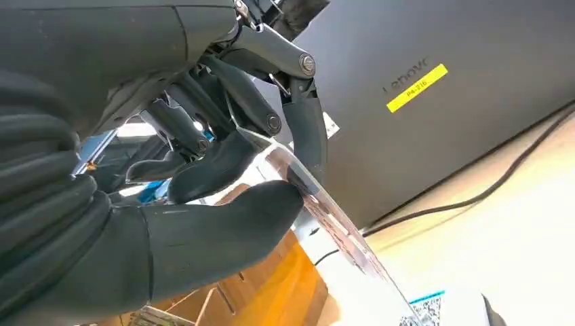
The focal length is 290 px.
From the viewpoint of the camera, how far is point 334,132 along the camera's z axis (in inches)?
14.05

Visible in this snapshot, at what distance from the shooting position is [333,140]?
1.178 feet
